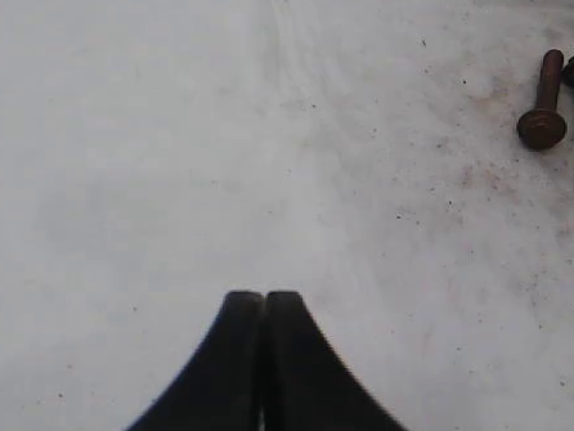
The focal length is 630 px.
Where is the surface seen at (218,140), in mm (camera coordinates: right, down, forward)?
(-28, -31, 257)

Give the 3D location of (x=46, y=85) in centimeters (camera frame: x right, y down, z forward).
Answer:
(-10.0, -5.4, 25.7)

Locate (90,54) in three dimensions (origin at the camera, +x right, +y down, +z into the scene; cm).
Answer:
(-8.7, -7.1, 27.3)

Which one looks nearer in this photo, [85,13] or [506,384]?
[506,384]

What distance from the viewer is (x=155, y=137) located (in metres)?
0.252

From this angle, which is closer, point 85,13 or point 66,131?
point 66,131

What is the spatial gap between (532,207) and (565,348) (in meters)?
0.060

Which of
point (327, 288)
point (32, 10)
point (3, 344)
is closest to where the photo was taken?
point (3, 344)

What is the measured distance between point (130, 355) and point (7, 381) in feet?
0.118

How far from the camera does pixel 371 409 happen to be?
3.21 inches

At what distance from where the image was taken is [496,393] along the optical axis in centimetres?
21.7

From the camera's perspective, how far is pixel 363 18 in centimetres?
32.5

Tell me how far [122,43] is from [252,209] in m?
0.106

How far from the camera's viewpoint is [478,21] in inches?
13.55

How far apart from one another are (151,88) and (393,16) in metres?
0.141

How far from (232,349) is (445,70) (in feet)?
0.824

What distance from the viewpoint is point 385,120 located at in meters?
0.283

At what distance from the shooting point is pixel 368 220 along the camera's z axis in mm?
248

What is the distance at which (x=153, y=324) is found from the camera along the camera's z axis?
0.207 metres

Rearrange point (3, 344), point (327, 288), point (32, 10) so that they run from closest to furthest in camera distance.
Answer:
point (3, 344) → point (327, 288) → point (32, 10)

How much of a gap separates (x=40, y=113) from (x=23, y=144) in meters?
0.017

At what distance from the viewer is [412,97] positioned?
29.5 centimetres
